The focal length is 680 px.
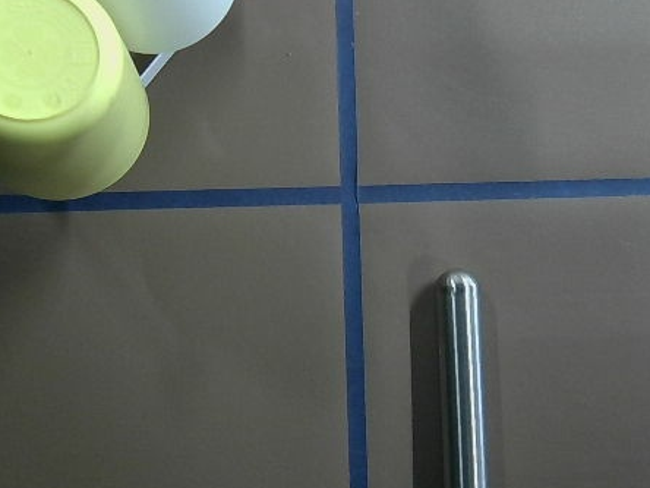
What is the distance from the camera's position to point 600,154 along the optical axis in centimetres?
37.9

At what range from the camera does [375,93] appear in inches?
14.72

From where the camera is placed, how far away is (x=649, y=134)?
0.379 meters

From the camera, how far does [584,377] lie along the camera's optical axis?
14.92 inches

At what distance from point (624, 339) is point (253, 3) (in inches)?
10.89

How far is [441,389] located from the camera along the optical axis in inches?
14.54

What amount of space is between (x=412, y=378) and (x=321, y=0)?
214 mm

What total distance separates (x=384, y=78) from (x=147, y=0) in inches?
6.29

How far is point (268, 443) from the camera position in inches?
14.68

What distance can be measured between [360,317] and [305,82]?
5.21 inches

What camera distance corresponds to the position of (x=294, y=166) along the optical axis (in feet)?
1.222

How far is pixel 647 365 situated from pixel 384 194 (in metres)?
0.174

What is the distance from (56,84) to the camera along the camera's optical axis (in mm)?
215

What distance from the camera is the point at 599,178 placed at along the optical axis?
14.90 inches

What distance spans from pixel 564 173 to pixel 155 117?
22.8 cm

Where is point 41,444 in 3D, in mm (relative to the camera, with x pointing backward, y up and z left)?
(-368, -106, 151)

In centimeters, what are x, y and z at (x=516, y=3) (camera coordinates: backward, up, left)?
(-37.6, 13.5, -10.7)

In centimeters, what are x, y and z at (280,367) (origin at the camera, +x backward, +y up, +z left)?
(-37.3, -6.6, 2.4)
